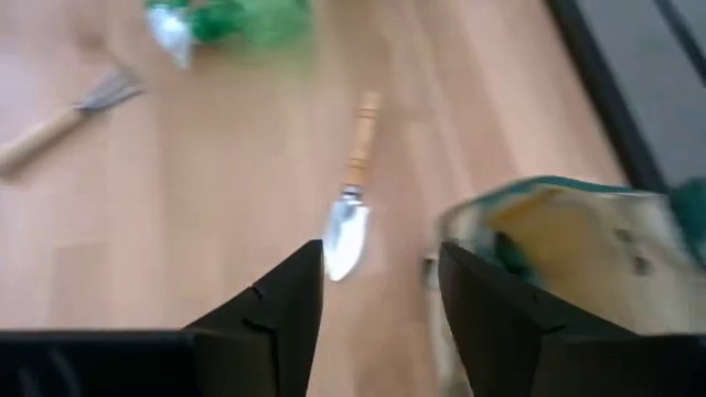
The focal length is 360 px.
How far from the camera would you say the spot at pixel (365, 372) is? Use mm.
284 mm.
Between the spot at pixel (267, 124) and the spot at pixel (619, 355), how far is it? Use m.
0.334 m.
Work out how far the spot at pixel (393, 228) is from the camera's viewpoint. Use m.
0.318 m.
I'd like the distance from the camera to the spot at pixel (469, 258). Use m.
0.092 m.
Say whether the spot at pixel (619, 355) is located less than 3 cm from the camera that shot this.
No.
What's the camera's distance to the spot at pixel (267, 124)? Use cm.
34.6 cm.
